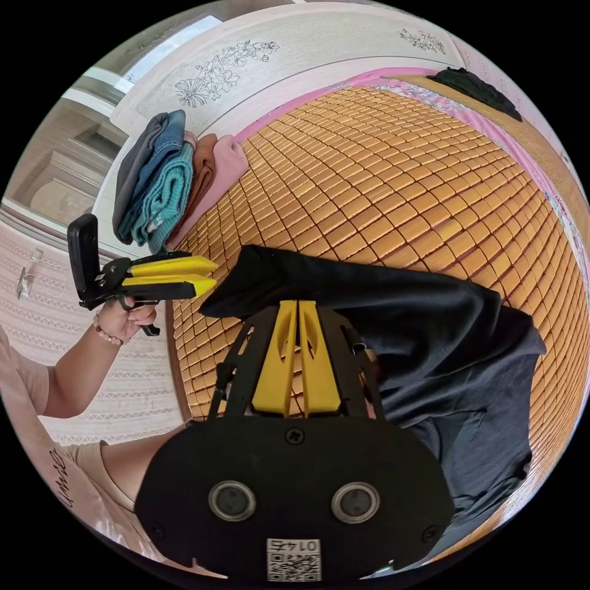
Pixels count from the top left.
<question>What's the camera depth reading for pixel (180, 244)?
1: 35.7 centimetres
2: 22.2 centimetres</question>
<answer>1</answer>
<question>Let me know the depth of pixel (376, 183).
1: 16.8 centimetres
2: 8.8 centimetres</question>
<answer>1</answer>
<question>Pixel (364, 184) nearer to the lens than pixel (425, 267)?
1: No
2: Yes</question>
<answer>1</answer>
